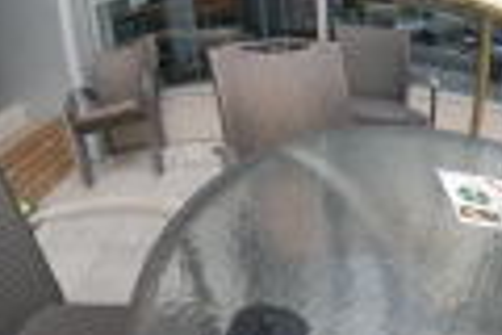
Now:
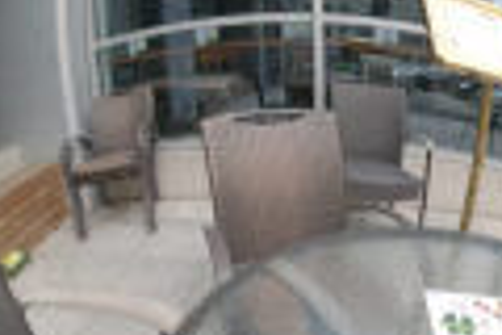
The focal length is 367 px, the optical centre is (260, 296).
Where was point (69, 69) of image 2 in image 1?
[70, 25]
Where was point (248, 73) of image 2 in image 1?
[250, 25]
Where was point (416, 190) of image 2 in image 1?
[423, 124]
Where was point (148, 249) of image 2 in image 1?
[156, 190]
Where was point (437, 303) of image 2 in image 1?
[451, 180]
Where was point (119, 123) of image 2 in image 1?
[123, 72]
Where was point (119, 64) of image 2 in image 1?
[119, 19]
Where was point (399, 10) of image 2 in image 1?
out of view
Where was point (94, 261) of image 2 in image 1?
[101, 206]
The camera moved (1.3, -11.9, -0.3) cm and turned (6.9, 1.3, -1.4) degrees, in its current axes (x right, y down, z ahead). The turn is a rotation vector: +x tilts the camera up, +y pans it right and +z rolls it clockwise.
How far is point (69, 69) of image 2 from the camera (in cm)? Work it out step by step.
Same point in image 1: (70, 25)
Lens distortion: too large to triangulate
Estimated depth ≈ 207.2 cm
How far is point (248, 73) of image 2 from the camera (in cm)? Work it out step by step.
Same point in image 1: (250, 25)
Lens distortion: too large to triangulate
Estimated depth ≈ 243.9 cm
